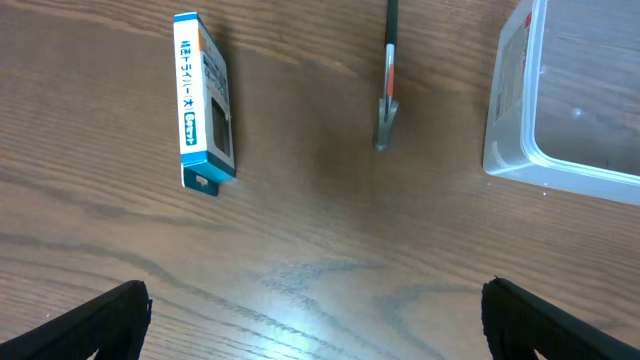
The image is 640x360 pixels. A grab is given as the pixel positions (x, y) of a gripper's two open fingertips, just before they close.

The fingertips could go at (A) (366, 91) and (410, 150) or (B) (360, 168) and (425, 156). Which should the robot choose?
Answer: A

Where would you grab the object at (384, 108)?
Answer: [[365, 126], [403, 124]]

